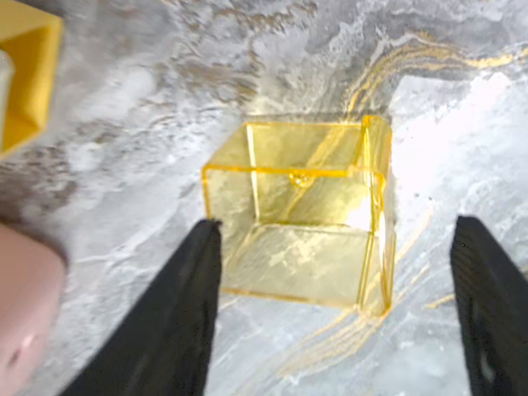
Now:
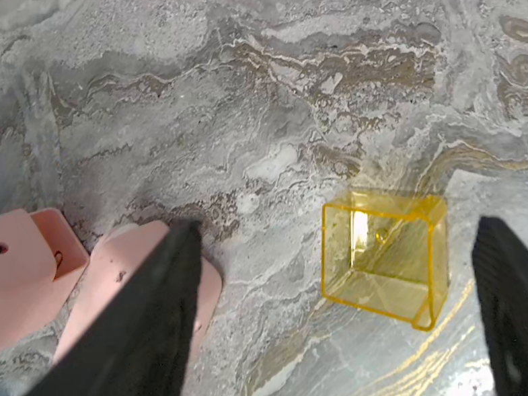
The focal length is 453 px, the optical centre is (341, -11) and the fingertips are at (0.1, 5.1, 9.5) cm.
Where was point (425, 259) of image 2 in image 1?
[362, 197]
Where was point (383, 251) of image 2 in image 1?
[301, 194]
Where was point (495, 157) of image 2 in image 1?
[462, 53]
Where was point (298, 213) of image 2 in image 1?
[169, 161]
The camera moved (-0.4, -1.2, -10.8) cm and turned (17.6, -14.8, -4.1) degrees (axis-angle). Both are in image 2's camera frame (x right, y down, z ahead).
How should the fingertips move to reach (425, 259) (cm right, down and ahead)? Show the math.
Match in image 1: (362, 197)
Lens distortion: small
Corrected for the turn = (362, 197) rotated by (-17.6, 14.8, 4.1) degrees = (478, 425)
Parallax in y = 425 - 259 = 166 px
Pixels from centre = 425 - (-11) = 436 px
Depth = (focal length * move down - pixels from centre * move ahead) / parallax = (453 * (-1.2) - 436 * (-10.8)) / 166 = (-543.6 - (-4708.8)) / 166 = 4165.2 / 166 = 25.1 cm
Right of the camera ~ 4.7 cm
Down from the camera ~ 14.0 cm
From the fingertips = (right, down, depth) - fingertips = (4.7, 14.0, 25.1) - (0.1, 5.1, 9.5) = (4.6, 8.9, 15.6) cm
Between the fingers? no
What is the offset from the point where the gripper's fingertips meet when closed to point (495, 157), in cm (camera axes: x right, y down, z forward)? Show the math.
Match in image 1: (462, 53)
Lens distortion: small
Corrected for the turn = (462, 53) rotated by (-17.6, 14.8, 4.1) degrees = (611, 241)
Parallax in x = 611 - 495 = 116 px
Pixels from centre = 611 - 341 = 270 px
Depth = (focal length * move right - pixels from centre * move ahead) / parallax = (453 * (-0.4) - 270 * (-10.8)) / 116 = (-181.2 - (-2916)) / 116 = 2734.8 / 116 = 23.6 cm
Right of the camera ~ 8.0 cm
Down from the camera ~ 8.2 cm
From the fingertips = (right, down, depth) - fingertips = (8.0, 8.2, 23.6) - (0.1, 5.1, 9.5) = (7.9, 3.1, 14.1) cm
Between the fingers? no
